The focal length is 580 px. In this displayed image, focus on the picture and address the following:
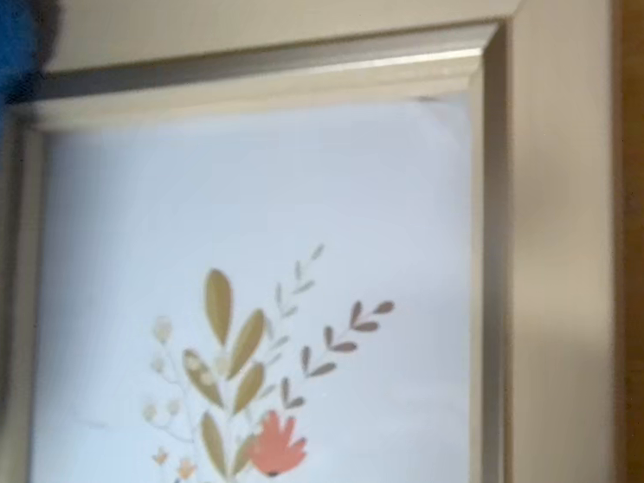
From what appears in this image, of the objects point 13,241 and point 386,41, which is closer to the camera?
point 386,41

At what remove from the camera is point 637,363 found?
0.087 meters

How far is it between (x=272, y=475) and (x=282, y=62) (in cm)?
6.9

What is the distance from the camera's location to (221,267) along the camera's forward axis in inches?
4.83

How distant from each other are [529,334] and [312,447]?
0.045 m

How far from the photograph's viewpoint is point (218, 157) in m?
0.127

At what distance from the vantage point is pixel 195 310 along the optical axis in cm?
12.4

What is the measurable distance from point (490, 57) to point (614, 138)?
24mm

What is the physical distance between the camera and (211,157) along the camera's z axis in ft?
0.419

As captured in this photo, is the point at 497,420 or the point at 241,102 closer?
the point at 497,420

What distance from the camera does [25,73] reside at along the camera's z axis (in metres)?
0.139

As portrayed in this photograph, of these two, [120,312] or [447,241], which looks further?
[120,312]

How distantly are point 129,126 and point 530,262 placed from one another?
0.283 ft

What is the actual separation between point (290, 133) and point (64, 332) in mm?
59

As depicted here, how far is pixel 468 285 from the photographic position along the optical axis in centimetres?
9.8

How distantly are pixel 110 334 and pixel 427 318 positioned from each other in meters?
0.065

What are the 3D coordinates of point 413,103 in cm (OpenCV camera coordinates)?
(1.7, -2.3, 10.9)

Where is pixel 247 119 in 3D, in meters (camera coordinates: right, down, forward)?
(-0.012, -0.021, 0.125)

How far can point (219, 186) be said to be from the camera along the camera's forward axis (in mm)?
126

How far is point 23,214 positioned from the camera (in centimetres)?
14.2

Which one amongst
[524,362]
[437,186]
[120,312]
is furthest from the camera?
[120,312]

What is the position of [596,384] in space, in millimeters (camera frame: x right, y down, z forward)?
(40, 19, 77)

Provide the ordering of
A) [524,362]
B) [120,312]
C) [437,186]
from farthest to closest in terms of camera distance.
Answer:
1. [120,312]
2. [437,186]
3. [524,362]
